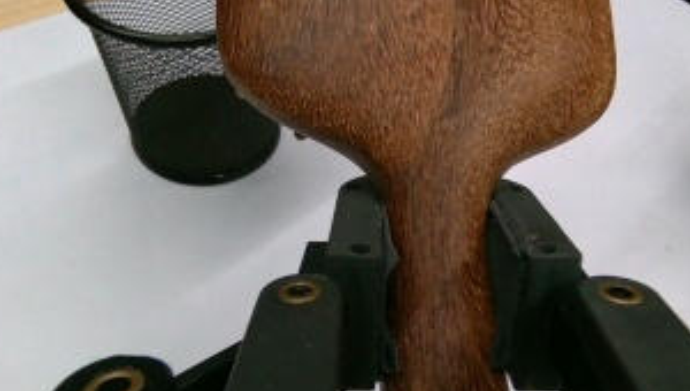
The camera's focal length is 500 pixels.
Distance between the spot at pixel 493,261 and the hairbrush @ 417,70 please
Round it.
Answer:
4 cm.
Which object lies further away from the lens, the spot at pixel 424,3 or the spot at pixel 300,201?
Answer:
The spot at pixel 300,201.
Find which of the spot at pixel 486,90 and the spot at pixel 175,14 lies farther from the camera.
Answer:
The spot at pixel 175,14.
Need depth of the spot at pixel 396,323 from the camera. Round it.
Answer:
9 cm.
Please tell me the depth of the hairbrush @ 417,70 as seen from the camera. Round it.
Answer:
10 cm.
